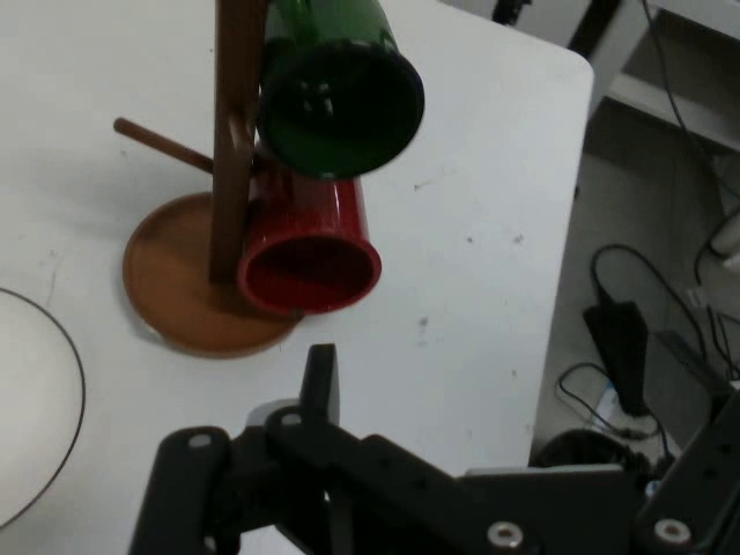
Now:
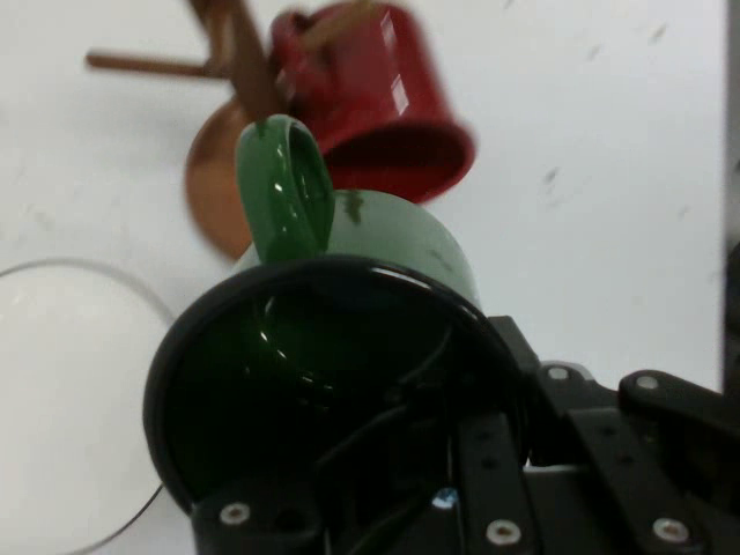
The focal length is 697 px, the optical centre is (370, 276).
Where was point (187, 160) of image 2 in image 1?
[134, 234]
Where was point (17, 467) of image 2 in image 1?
out of view
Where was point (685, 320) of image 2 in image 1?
[502, 455]
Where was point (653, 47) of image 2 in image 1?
[509, 253]
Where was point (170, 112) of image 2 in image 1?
[126, 196]
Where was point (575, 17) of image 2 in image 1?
[458, 217]
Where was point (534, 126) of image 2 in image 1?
[416, 284]
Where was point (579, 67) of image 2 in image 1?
[456, 252]
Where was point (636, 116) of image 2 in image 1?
[490, 296]
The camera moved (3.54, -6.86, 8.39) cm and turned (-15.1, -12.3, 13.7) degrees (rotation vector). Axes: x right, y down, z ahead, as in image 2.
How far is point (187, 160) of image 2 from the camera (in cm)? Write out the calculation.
Match in image 1: (134, 234)
Lens distortion: small
Corrected for the turn = (134, 234) rotated by (15.1, 12.3, -13.7) degrees = (260, 91)
Disparity in x = 260 - 187 = 73 px
Pixels from centre = 260 - 370 = -110 px
Depth = (focal length × move right - pixels from centre × move ahead) / disparity = (697 × 3.54 - (-110) × 8.39) / 73 = (2467.38 - (-922.9)) / 73 = 3390.28 / 73 = 46.4 cm
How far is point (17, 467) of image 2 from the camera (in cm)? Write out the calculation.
Match in image 1: out of view, so can't triangulate
Estimated depth ≈ 42.5 cm
